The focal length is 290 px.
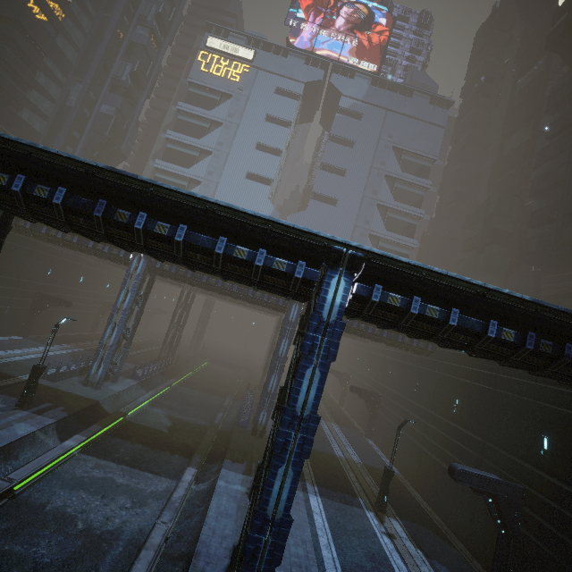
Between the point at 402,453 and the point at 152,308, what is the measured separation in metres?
53.0

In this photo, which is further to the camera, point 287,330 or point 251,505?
point 287,330

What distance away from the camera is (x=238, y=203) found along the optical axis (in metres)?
51.2

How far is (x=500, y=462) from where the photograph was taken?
15727 mm

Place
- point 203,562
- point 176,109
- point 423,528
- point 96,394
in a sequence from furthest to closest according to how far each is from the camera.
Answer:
point 176,109, point 96,394, point 423,528, point 203,562

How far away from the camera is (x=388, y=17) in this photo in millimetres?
57656

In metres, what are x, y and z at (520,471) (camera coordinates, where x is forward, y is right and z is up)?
(14.55, 11.93, -9.43)

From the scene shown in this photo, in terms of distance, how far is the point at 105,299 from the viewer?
4403cm

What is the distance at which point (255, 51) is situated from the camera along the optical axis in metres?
54.6

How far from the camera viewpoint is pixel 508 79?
53594mm

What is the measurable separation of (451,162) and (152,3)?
62074 millimetres

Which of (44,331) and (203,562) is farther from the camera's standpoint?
(44,331)

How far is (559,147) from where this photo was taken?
32.8 meters

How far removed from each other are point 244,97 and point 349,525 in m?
62.7

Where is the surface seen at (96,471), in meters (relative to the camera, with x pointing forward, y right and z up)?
(15.11, -10.03, -9.80)

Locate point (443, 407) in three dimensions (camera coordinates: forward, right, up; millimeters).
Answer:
(21844, 12048, -9249)

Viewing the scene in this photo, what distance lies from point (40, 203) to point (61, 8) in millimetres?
52084

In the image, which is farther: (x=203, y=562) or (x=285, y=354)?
(x=285, y=354)

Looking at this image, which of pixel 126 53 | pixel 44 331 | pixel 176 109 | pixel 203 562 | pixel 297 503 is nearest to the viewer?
pixel 203 562

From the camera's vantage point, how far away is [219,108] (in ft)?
175

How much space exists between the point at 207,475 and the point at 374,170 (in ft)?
175

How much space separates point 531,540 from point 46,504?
71.0 feet

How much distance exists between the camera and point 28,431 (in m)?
14.9
